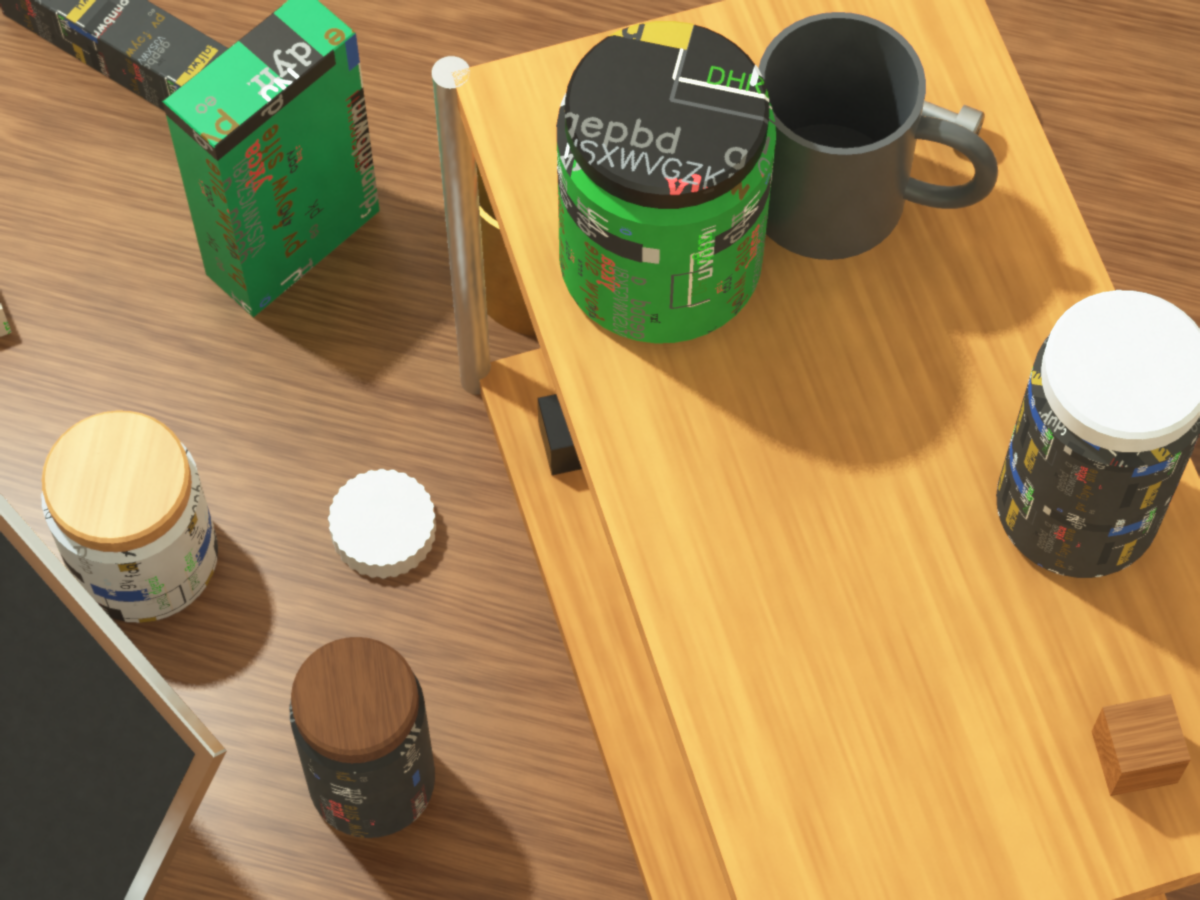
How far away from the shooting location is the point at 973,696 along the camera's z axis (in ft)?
3.742

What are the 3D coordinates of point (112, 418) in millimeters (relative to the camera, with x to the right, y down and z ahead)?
(-244, -16, 1418)

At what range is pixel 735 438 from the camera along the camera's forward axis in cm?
119.1

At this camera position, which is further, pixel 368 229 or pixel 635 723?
pixel 368 229

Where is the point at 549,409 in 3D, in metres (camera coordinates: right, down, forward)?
(-0.026, -0.021, 1.480)

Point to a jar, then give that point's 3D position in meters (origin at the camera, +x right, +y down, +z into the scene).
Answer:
(129,515), at (-0.232, 0.032, 1.394)

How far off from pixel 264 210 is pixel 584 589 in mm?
260

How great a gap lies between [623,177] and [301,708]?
354 mm

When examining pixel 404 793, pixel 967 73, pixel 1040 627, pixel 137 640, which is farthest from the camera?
pixel 137 640

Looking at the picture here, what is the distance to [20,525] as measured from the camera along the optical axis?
1287mm

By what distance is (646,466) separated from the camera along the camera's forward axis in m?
1.185

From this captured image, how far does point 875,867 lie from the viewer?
43.67 inches

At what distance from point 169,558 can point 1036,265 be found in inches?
18.45

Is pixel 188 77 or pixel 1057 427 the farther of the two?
pixel 188 77

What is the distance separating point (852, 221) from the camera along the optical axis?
1.201 meters

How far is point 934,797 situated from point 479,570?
42.6 cm

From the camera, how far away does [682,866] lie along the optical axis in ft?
4.611

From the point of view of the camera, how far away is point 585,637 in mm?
1459
